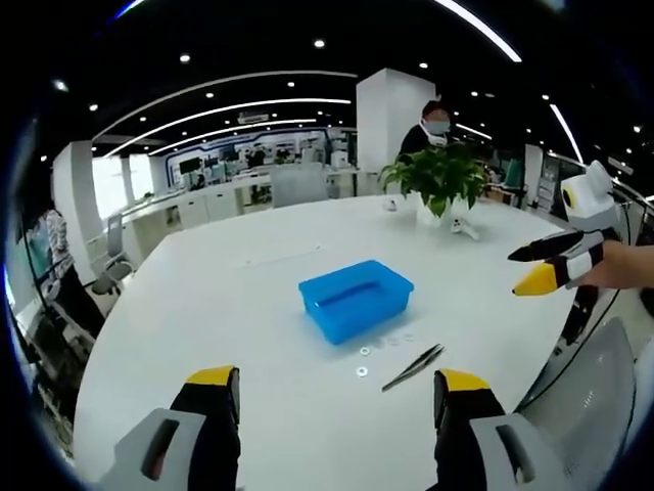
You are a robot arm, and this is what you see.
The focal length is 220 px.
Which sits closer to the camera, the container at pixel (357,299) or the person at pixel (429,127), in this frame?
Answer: The container is closest.
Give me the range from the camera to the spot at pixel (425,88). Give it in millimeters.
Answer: Around 2211 mm.
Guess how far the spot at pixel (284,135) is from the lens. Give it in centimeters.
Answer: It's 469.8 cm away.
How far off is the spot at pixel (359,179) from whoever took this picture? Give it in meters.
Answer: 3.401 m.
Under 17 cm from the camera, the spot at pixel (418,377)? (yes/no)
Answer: No.
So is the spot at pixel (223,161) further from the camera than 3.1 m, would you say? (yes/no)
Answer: Yes.
